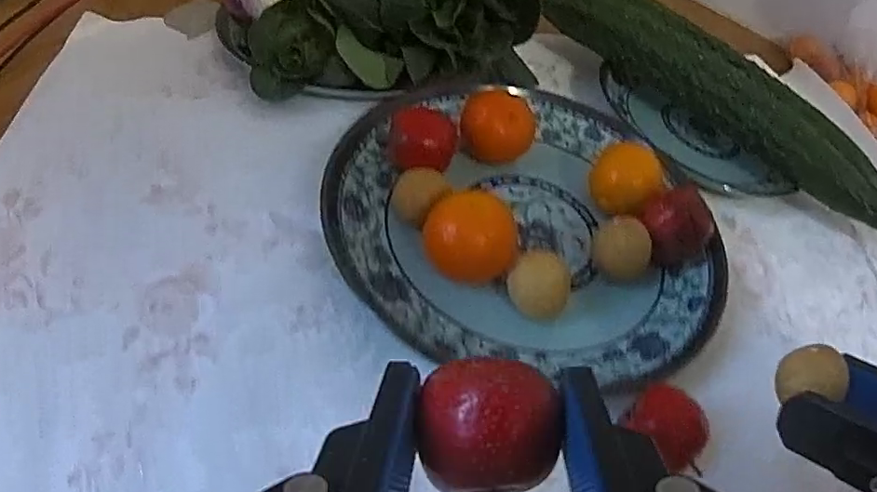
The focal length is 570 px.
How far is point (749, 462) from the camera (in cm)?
19.3
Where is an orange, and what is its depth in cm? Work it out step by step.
Position in the image: (468, 232)
Edges: (459, 192), (482, 284)
Apparent size = √((482 - 459)² + (284 - 192)²) = 95 px
Real size ≈ 3.4 cm
Distance from the camera = focal length · real size / apparent size = 570 · 3.4 / 95 = 20.4 cm
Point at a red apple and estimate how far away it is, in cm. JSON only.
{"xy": [489, 424], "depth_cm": 10.0}
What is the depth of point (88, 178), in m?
0.214
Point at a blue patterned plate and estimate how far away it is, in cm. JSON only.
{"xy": [711, 160], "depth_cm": 31.8}
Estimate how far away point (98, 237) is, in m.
0.196
